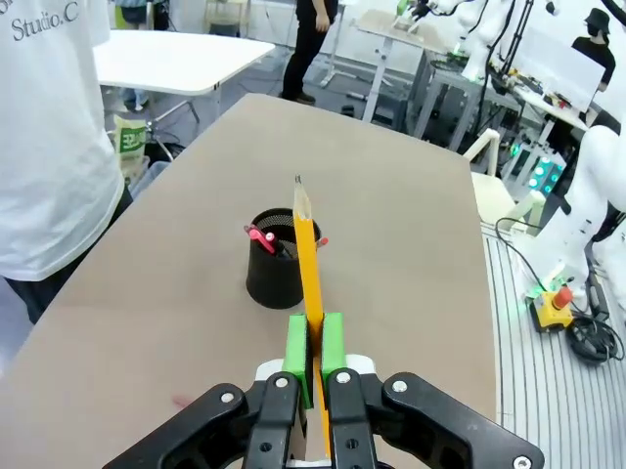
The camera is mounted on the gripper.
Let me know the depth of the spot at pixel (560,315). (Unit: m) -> approximately 0.628 m
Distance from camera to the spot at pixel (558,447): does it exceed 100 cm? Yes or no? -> no
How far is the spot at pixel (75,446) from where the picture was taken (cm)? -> approximately 27.1 cm
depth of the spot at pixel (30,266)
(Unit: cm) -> approximately 49.1 cm
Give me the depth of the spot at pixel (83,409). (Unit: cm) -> approximately 30.2 cm
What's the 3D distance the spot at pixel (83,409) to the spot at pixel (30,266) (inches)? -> approximately 13.6 in
